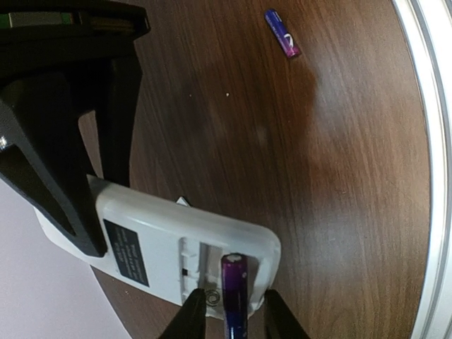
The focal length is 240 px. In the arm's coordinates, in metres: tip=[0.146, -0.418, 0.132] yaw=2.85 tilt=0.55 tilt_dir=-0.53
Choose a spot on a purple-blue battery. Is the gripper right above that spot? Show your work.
Purple-blue battery: at (234, 264)
Going straight down, the gripper lands at: (234, 300)
Gap right in the picture ≈ 0.005 m
Gap up in the picture ≈ 0.026 m
Picture right, in the arm's axes = (cos(yaw), sin(yaw)) = (cos(2.85), sin(2.85)) = (-0.958, 0.287)
Picture up, in the arm's axes = (-sin(yaw), cos(yaw)) = (-0.287, -0.958)
Move = gap right × picture right + gap up × picture up = 0.005 × (-0.958, 0.287) + 0.026 × (-0.287, -0.958) = (-0.012, -0.023) m
New position = tip + move = (0.146, -0.418) + (-0.012, -0.023) = (0.134, -0.441) m
Distance to move = √((-0.012)² + (-0.023)²) = 0.026 m
Lined up (within 0.02 m)? 0.026 ≥ 0.02, so no
